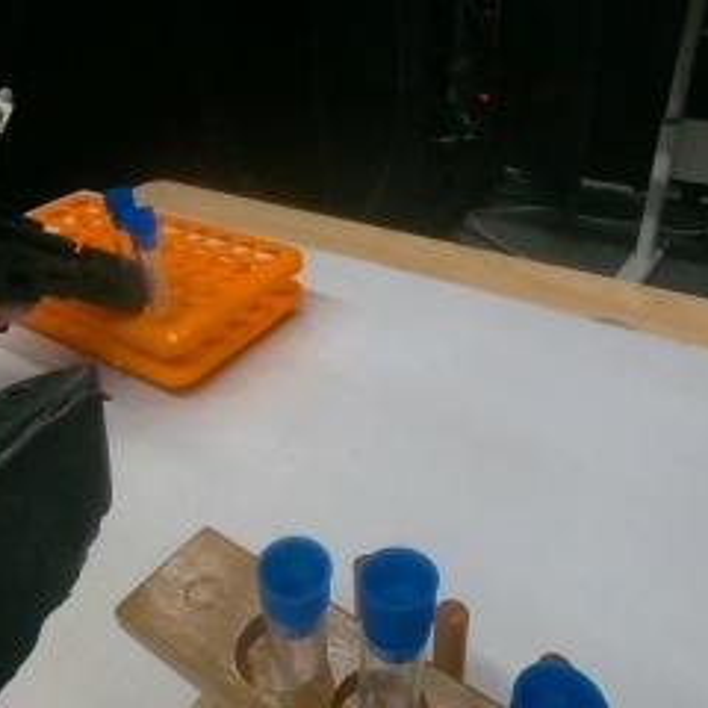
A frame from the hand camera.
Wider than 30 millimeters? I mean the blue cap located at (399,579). no
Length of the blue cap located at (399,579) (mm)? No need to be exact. 23 millimeters
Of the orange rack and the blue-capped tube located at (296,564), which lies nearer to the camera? the blue-capped tube
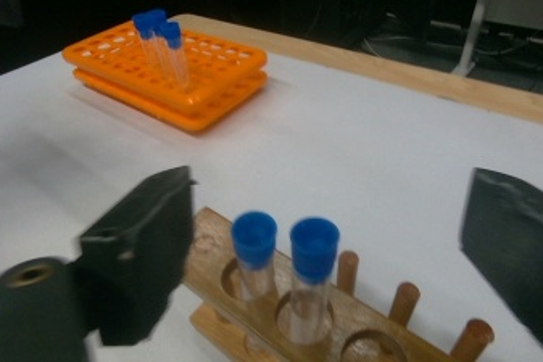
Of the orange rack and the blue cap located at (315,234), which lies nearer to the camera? the blue cap
